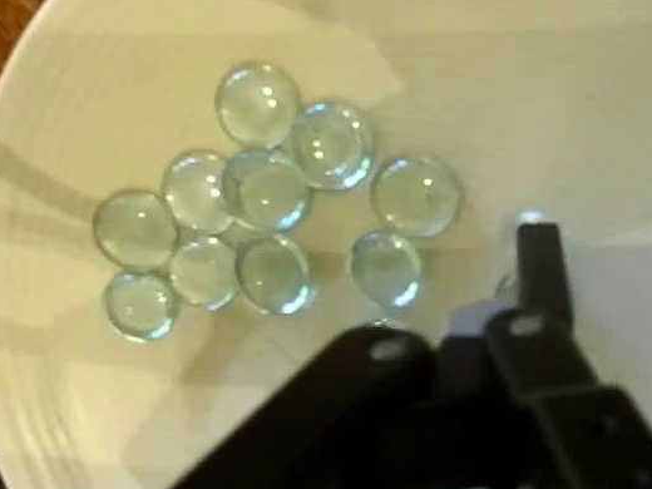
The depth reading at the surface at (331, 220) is 23 cm.
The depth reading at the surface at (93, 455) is 26 cm.
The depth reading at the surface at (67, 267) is 25 cm.
